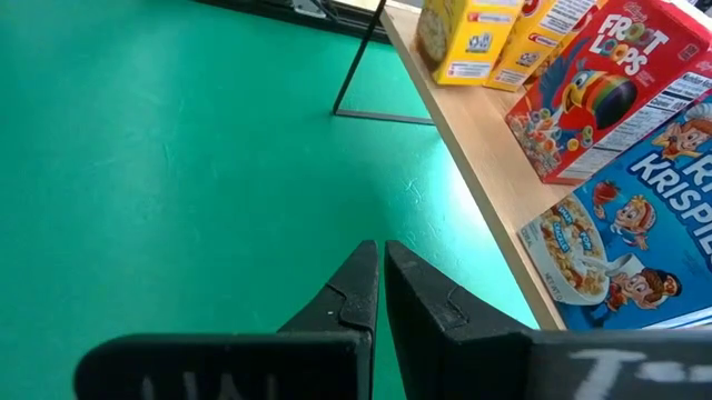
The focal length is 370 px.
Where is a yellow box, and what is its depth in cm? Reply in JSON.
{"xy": [463, 26], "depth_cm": 27.0}
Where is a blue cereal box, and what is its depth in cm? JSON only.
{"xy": [619, 242], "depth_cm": 17.4}
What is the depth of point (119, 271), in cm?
26.5
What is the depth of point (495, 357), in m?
0.04
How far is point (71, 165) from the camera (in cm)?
29.6
